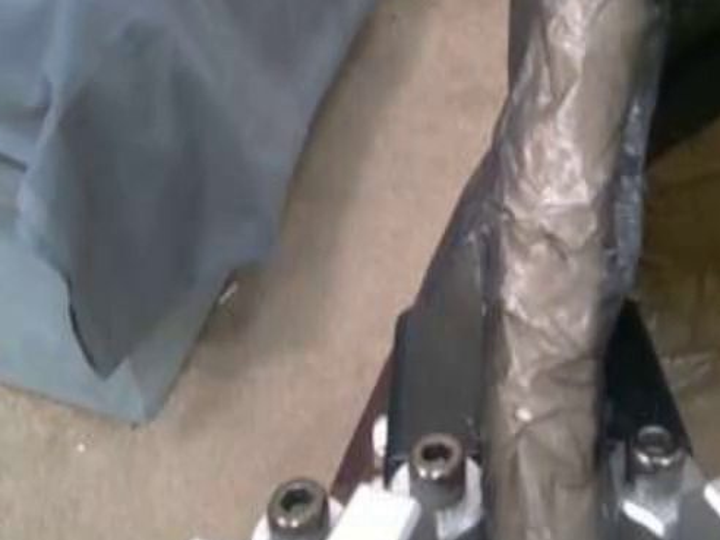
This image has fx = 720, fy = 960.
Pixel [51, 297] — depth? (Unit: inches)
20.9in
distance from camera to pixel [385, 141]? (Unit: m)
0.811m
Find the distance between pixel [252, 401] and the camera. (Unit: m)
0.618m
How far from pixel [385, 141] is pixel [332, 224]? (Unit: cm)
11.8cm
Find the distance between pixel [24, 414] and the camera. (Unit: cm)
61.8cm
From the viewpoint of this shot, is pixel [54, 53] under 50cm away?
yes
